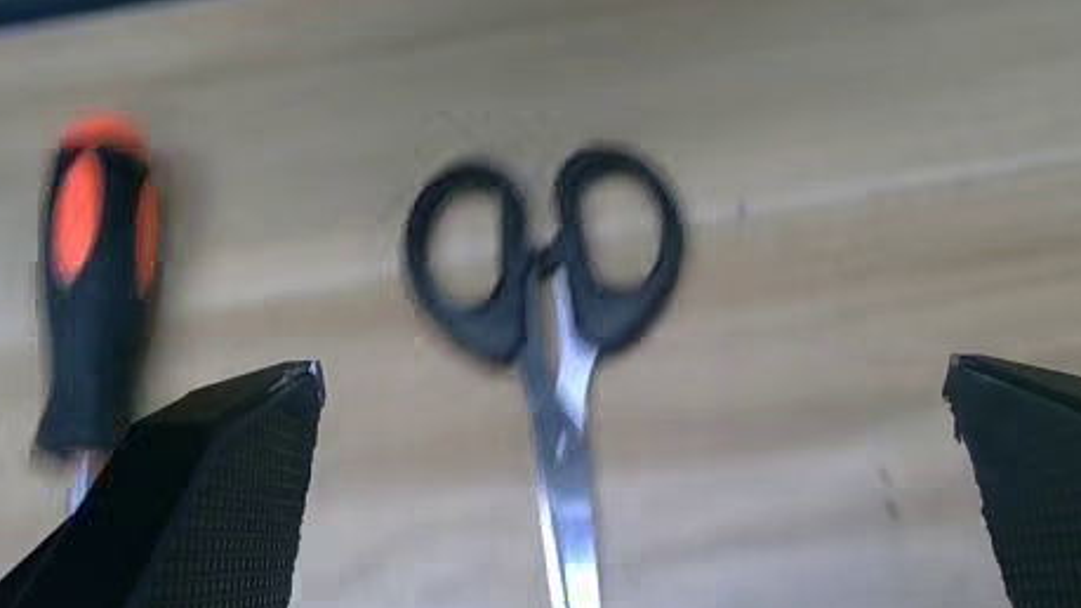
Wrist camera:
Operator: I'm curious how wide the orange-and-black screwdriver seen at 97,288 is.
Robot: 0.026 meters
